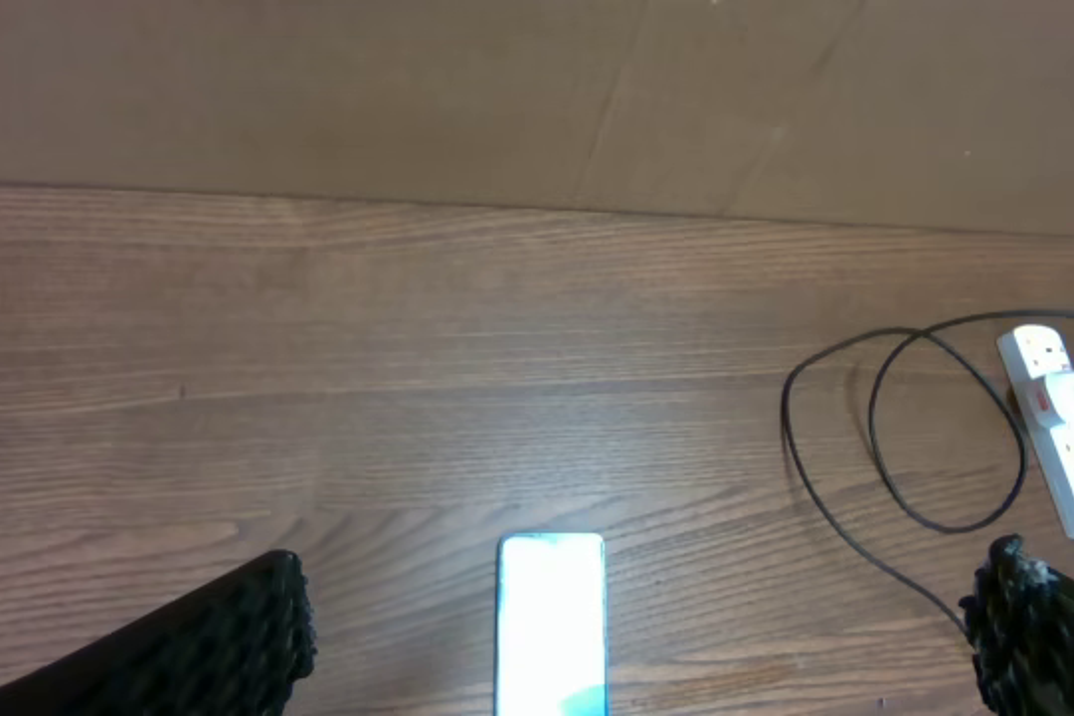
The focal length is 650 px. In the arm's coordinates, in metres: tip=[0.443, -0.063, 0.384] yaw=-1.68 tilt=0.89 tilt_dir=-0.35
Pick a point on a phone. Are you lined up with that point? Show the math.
Phone: at (551, 575)
Spot straight below the gripper: (458, 619)
Gap right in the picture ≈ 0.062 m
Gap up in the picture ≈ 0.030 m
Picture right, in the arm's axes = (cos(yaw), sin(yaw)) = (cos(-1.68), sin(-1.68)) = (-0.109, -0.994)
Picture up, in the arm's axes = (-sin(yaw), cos(yaw)) = (0.994, -0.109)
Move = gap right × picture right + gap up × picture up = 0.062 × (-0.109, -0.994) + 0.030 × (0.994, -0.109) = (0.023, -0.065) m
Target = tip + move = (0.443, -0.063) + (0.023, -0.065) = (0.466, -0.128) m
Length of the move = √(0.023² + (-0.065)²) = 0.069 m
Lined up (within 0.02 m)? 0.069 ≥ 0.02, so no
